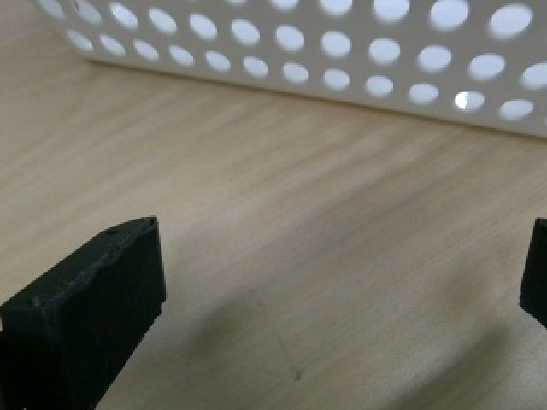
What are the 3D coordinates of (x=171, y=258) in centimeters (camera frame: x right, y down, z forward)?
(-3.2, 1.7, 12.0)

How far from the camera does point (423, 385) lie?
0.311 feet

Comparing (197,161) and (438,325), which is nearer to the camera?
(438,325)

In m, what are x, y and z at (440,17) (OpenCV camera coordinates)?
(0.041, -0.047, 0.088)

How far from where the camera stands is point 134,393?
10.5cm

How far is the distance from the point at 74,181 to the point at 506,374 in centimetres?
15.0

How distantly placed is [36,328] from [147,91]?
0.117m

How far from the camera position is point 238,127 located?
0.453 feet

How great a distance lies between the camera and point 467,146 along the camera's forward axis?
0.399 feet

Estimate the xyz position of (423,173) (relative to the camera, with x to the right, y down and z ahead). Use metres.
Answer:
(0.050, -0.011, 0.120)

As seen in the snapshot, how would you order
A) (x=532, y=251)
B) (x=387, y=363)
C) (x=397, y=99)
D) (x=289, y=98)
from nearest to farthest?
1. (x=532, y=251)
2. (x=387, y=363)
3. (x=397, y=99)
4. (x=289, y=98)

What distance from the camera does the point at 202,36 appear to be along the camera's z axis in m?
0.122

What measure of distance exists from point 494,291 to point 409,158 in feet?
0.163

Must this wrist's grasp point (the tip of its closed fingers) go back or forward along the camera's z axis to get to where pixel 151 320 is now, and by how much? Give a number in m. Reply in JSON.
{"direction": "back", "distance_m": 0.031}

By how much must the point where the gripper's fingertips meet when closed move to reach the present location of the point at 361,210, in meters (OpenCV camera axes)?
(0.007, -0.005, 0.007)

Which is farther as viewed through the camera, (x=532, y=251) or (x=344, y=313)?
(x=344, y=313)

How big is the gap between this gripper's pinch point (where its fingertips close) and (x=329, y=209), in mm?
10

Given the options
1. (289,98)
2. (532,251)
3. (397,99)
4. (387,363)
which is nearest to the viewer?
(532,251)

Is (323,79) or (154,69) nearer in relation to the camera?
(323,79)

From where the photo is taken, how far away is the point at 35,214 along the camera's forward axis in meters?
0.135

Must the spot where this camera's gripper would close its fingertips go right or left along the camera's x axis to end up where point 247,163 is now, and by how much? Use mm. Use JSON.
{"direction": "left", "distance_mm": 30}

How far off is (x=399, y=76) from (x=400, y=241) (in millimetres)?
51

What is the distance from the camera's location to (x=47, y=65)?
16.5cm

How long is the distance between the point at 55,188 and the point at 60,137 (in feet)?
0.074

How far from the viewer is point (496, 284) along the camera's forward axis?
102 millimetres

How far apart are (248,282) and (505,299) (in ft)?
0.246

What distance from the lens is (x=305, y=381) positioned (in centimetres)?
10.0
